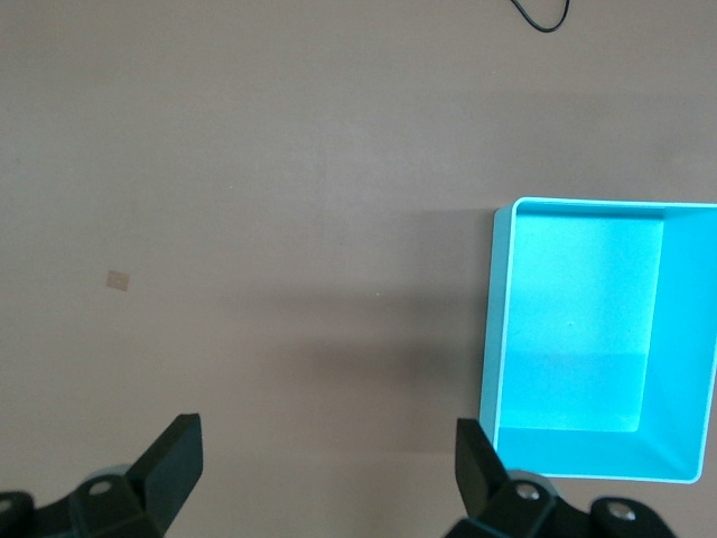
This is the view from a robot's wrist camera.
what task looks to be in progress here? Unclear, gripper is open near an empty container
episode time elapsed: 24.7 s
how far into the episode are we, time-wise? We're 24.7 s into the episode.
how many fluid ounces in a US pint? 16 fl oz
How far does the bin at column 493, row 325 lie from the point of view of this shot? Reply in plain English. Looks like 53.9 cm.
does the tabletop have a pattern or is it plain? It's a plain greyish-beige surface with no printed pattern, just some shadows and a small tan square mark.
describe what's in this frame An open black gripper is over a plain greyish-beige surface with an empty bright blue rectangular container on the right, a small tan square on the left and a bit of dark cable at the top.
